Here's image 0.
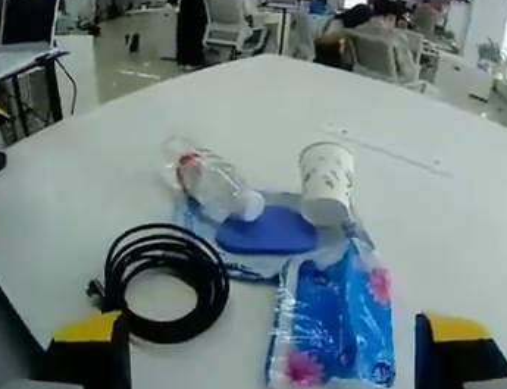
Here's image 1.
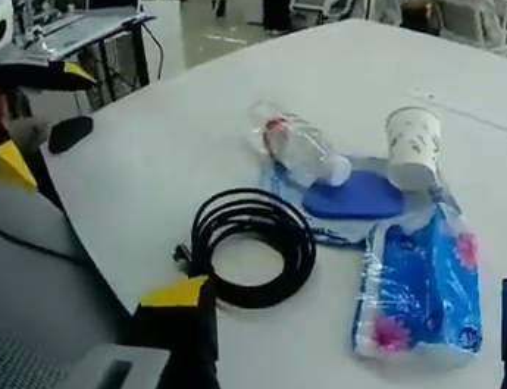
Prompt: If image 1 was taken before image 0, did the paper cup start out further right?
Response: yes

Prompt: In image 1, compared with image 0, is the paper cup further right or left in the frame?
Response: right

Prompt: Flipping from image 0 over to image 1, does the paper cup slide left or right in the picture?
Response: right

